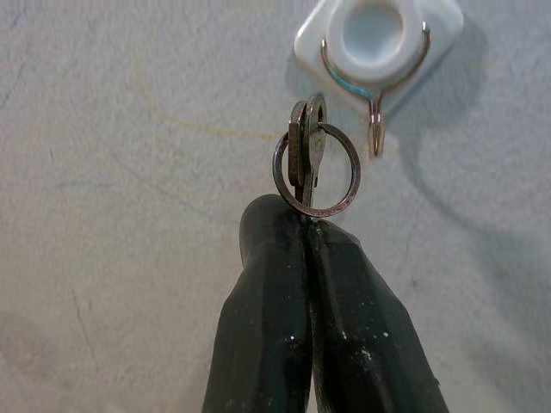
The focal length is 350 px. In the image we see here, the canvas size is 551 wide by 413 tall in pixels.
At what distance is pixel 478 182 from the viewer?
0.129 metres

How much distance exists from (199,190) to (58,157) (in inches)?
3.24

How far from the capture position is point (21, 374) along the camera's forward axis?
0.833ft

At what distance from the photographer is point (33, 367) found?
24.7 centimetres

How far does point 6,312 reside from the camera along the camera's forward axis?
0.236 meters

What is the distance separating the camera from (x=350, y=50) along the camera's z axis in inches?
4.71

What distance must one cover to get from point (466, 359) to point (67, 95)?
220 millimetres

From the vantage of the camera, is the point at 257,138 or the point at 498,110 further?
the point at 257,138

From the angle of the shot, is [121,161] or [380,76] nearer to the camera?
[380,76]

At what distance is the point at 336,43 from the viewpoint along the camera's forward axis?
0.394 feet

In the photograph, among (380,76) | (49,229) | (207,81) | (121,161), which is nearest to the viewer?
(380,76)

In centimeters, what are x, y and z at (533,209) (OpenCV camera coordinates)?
(9.2, 0.1, 12.7)

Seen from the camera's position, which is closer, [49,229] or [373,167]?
[373,167]

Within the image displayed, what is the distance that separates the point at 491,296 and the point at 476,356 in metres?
0.030

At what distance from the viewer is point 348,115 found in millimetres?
132

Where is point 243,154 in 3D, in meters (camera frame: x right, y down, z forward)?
(-0.015, -0.022, 0.152)

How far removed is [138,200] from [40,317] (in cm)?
12.5

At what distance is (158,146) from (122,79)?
0.033 metres

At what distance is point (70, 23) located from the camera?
0.155 meters

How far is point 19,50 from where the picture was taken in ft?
0.550

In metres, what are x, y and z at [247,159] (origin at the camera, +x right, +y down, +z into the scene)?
(-0.014, -0.020, 0.152)

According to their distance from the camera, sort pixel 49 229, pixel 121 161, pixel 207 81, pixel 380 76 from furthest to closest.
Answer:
pixel 49 229 > pixel 121 161 > pixel 207 81 > pixel 380 76
